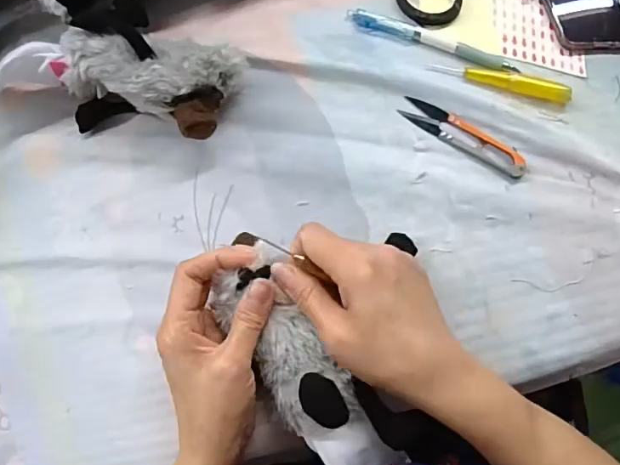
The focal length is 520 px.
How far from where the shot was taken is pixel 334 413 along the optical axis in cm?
26.2

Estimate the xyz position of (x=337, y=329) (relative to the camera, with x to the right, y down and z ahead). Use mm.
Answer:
(16, 53, 286)

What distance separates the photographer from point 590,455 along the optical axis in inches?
10.70

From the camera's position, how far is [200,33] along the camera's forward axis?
1.365ft

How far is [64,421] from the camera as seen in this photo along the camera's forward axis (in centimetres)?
37.3

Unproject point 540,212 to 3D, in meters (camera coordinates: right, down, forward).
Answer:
(0.174, -0.022, 0.369)

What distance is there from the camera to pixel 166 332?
0.31 metres

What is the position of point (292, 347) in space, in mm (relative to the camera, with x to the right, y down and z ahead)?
(-11, 70, 315)

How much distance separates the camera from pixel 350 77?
0.40 m

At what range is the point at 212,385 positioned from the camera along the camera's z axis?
29.6 centimetres

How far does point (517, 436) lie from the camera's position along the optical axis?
0.882 ft

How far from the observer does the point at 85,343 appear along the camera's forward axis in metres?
0.38
